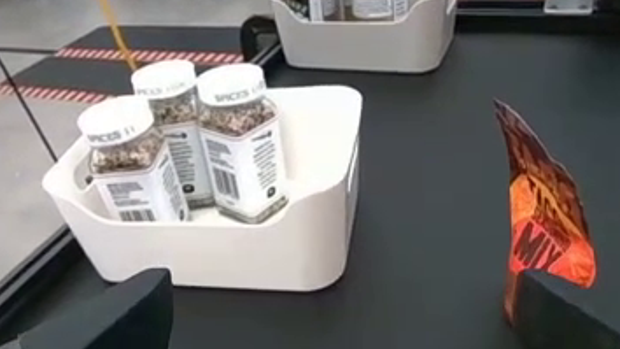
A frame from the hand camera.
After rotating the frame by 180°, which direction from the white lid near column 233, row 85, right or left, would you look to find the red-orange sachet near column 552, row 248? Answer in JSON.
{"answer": "left"}

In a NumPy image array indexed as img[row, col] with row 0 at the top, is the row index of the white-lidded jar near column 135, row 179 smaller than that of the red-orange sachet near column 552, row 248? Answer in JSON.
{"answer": "yes"}

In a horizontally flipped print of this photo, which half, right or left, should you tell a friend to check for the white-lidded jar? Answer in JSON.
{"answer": "right"}

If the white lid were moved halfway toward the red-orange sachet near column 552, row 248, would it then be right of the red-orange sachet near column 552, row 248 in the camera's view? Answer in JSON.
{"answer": "no"}

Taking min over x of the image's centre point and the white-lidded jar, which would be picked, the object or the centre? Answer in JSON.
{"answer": "the object"}

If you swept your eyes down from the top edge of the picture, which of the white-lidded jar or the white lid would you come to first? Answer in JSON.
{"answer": "the white lid"}

